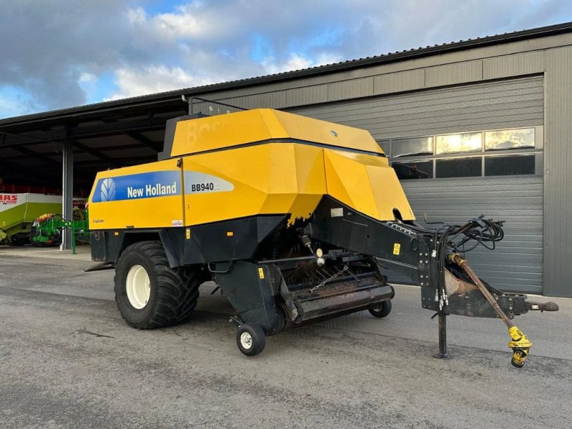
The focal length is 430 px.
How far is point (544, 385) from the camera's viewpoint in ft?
12.5

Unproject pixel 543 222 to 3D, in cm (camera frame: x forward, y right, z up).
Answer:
(822, 490, -16)

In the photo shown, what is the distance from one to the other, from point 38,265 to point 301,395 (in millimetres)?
12471

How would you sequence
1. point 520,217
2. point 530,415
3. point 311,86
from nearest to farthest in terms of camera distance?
point 530,415 < point 520,217 < point 311,86

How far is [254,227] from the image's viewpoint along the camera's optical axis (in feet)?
14.9

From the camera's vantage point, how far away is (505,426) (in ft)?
10.1

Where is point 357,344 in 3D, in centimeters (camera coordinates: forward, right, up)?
(495, 82, -150)

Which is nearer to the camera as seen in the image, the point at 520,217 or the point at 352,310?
the point at 352,310

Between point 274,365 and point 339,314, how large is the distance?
1137 millimetres

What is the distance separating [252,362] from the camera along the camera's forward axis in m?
4.38

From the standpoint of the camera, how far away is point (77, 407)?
337cm

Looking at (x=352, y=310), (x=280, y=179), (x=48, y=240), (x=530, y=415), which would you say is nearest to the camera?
(x=530, y=415)

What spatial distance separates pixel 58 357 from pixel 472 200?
7.81 meters

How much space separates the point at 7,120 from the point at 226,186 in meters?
17.8

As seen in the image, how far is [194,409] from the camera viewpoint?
333 centimetres

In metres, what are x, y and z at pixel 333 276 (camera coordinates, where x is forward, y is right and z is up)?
(5.20, 0.57, -0.75)

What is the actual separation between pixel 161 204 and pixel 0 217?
63.4ft

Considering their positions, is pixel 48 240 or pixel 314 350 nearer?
pixel 314 350

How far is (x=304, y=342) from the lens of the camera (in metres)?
5.07

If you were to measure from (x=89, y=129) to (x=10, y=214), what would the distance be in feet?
21.5

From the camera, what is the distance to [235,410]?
3311 mm

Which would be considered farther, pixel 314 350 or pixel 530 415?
pixel 314 350

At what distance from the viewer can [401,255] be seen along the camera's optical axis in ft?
14.1
